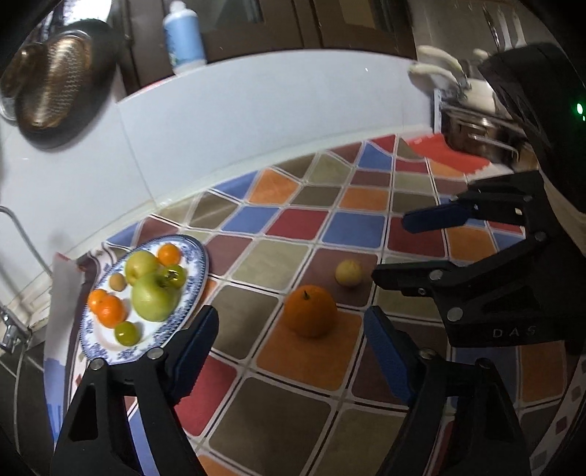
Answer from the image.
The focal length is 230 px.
How far is it from the spot at column 310, row 375 over to the table at column 289, row 421 in mm? ~38 millimetres
Find the distance between the table at column 289, row 421 and the camera. Answer in mm. ~120 millimetres
Say which is nearer to the lens: the spot at column 275, row 126 or the spot at column 310, row 375. The spot at column 310, row 375
What's the distance from my viewpoint to the spot at column 357, row 296 in mm? ~193 millimetres
Calculate the distance from the spot at column 244, row 347 to the spot at column 275, row 126. Answer in mm. ~355 millimetres
So how far away from us is the spot at column 244, row 347 in this picture in mm? ~173 millimetres
Find the depth of the spot at column 316, row 244. Answer in mm. ~258 millimetres
